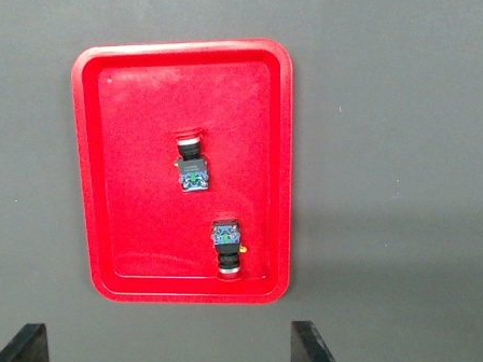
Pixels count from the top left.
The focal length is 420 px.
Is the breadth of the red tray smaller than 21 inches?
(1) Yes (2) No
1
